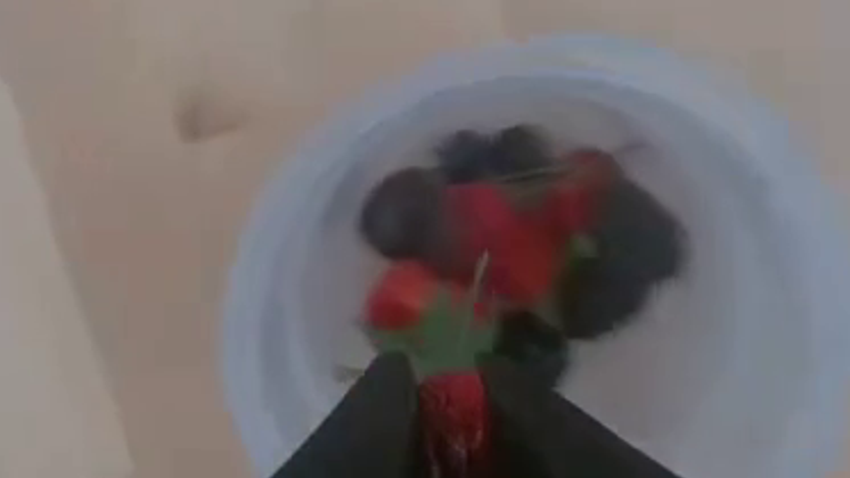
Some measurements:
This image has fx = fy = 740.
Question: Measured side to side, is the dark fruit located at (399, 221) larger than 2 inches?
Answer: no

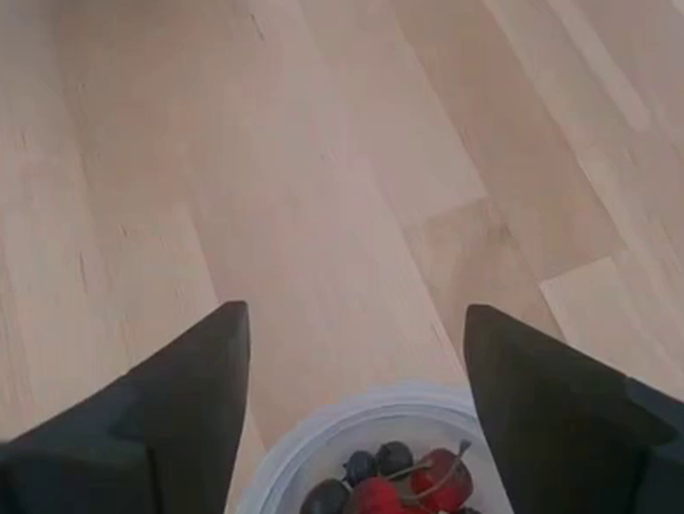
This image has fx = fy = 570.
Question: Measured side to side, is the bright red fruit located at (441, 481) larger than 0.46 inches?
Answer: yes

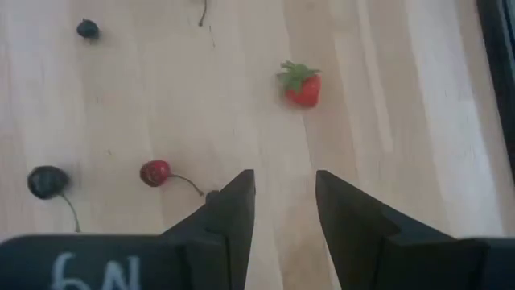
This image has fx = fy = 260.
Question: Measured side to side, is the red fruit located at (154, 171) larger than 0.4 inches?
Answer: yes

